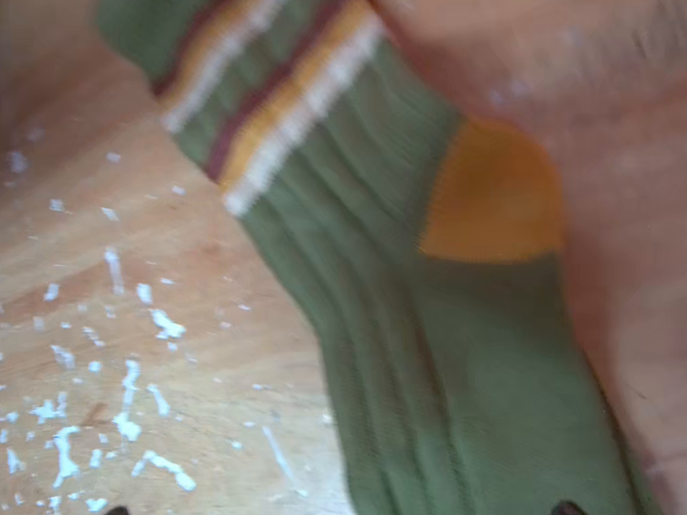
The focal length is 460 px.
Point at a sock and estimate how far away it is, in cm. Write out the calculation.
Position in the image: (397, 205)
Edge pixels: (295, 300), (555, 175)
Apparent size = √((555 − 295)² + (300 − 175)²) = 288 px
Real size ≈ 9.5 cm
Distance = focal length × real size ÷ apparent size = 460 × 9.5 ÷ 288 = 15.2 cm
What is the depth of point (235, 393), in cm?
19.5
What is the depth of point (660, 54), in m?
0.129
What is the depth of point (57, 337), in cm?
24.9
